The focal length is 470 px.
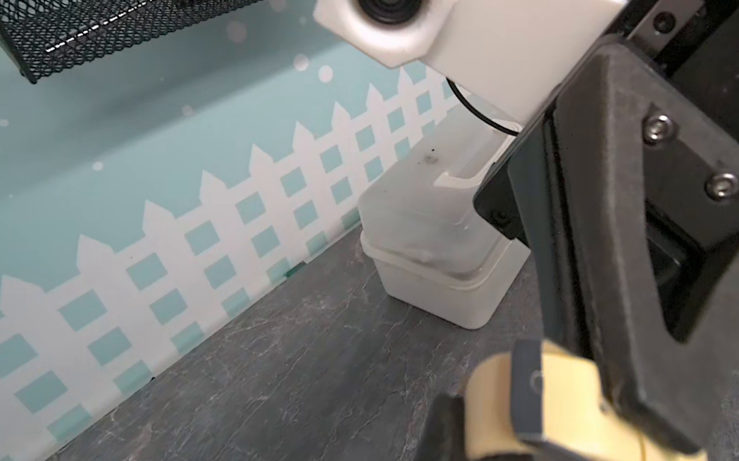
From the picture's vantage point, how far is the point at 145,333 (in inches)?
23.88

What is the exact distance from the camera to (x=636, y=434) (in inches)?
2.90

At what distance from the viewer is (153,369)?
2.054 feet

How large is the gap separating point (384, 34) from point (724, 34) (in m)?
0.087

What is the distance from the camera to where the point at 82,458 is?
53.7 cm

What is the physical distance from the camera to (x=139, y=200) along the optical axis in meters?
0.552

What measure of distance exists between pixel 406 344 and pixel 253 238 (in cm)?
24.8

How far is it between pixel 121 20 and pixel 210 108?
0.226 metres

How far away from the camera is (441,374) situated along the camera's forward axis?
47.5 centimetres

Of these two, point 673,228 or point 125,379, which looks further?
point 125,379

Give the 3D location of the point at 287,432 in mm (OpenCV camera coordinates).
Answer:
(-66, 167, 485)

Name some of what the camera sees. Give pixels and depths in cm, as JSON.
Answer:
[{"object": "strap", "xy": [554, 418], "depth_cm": 7.3}]

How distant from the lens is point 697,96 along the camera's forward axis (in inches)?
4.10

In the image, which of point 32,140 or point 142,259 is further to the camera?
point 142,259

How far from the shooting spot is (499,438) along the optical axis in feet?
0.258

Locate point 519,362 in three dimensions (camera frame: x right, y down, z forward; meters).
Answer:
(0.026, 0.021, 0.080)

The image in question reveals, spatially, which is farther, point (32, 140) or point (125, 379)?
point (125, 379)

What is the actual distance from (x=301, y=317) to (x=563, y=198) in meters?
0.510
